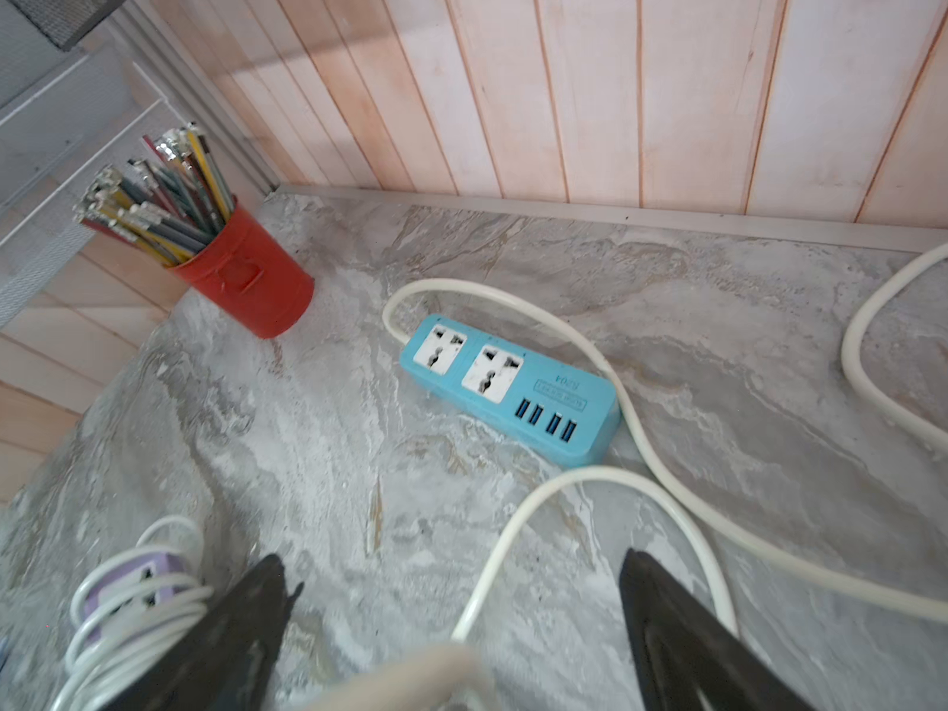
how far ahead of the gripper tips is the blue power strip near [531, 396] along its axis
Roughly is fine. ~15 cm
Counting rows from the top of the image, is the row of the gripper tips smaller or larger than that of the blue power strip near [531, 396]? larger
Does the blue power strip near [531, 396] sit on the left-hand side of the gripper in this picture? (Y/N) N
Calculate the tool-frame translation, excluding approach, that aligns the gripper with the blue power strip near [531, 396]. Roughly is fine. right: 4 cm, down: 5 cm
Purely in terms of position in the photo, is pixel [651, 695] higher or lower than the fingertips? lower
